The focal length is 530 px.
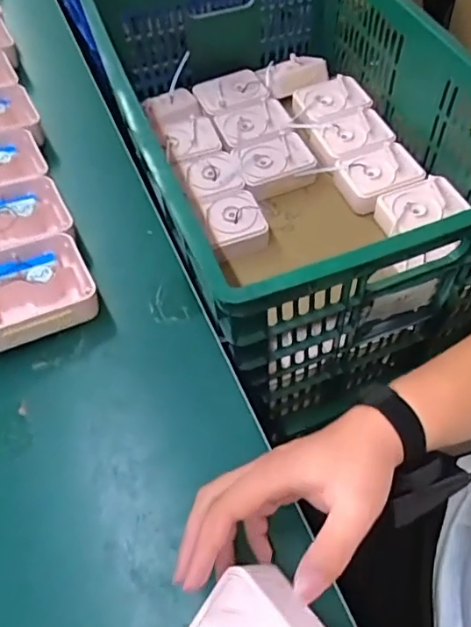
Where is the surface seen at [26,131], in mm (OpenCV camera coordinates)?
(-266, -236, 693)

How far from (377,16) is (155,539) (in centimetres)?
81.7

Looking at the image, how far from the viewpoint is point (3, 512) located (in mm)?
484

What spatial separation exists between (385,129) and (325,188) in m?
0.147

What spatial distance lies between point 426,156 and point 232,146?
0.321 meters

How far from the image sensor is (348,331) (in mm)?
649

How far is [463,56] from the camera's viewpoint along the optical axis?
0.678 metres

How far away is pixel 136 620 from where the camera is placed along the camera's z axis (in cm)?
43.3

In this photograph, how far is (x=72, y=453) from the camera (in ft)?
1.655

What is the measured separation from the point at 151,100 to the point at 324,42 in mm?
389

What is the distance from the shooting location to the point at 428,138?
0.802 meters

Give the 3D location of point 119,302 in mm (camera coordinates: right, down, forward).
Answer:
(-123, -14, 586)

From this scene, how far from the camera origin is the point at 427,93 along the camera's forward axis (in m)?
0.763

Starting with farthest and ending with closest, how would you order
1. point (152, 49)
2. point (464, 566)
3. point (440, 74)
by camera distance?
point (152, 49) > point (440, 74) > point (464, 566)

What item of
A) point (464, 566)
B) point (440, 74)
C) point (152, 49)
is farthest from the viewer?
point (152, 49)

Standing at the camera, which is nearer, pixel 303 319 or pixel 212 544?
pixel 212 544

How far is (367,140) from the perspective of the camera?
0.852 meters

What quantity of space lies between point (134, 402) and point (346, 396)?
0.415 meters

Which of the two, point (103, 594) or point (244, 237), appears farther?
point (244, 237)

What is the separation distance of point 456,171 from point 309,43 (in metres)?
0.503

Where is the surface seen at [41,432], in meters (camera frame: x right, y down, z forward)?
(-0.177, 0.109, 0.517)

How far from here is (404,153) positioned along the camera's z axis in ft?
2.714
